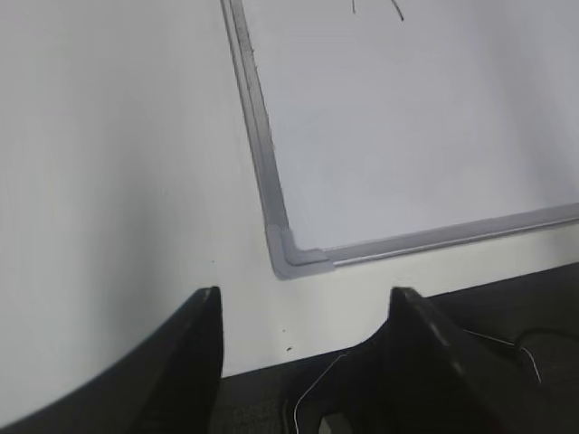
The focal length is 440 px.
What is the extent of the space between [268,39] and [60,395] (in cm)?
34.4

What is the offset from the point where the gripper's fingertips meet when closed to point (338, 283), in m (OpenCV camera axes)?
(0.038, 0.033, 0.252)

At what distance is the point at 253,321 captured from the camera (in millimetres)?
361

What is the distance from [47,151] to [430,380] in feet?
1.255

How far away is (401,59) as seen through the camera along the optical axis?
419 mm

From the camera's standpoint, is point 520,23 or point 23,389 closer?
point 23,389

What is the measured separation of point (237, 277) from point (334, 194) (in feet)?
0.355

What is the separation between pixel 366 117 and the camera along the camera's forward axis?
1.325 ft

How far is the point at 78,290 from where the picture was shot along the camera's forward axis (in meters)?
0.358

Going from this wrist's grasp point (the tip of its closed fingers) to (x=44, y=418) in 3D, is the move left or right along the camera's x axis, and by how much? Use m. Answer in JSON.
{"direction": "left", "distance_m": 0.038}

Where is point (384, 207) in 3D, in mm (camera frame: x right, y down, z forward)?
(83, 5, 386)

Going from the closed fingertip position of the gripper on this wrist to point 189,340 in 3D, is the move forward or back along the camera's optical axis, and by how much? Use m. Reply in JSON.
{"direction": "back", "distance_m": 0.030}

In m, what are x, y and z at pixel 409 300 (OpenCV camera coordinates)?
(0.029, 0.023, 0.106)

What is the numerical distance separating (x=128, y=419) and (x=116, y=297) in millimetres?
320

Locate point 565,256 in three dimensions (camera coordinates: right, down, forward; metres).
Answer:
(0.239, 0.047, 0.389)

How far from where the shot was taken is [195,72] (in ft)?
1.330

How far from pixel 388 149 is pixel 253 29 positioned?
0.168 meters

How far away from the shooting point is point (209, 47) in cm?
41.1

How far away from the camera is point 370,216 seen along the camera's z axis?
384 mm

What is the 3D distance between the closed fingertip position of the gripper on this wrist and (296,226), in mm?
258

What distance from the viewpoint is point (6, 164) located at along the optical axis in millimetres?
377

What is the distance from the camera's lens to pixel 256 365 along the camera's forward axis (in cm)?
35.3

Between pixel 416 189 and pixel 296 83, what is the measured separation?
144 millimetres

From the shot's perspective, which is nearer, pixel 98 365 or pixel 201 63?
pixel 98 365
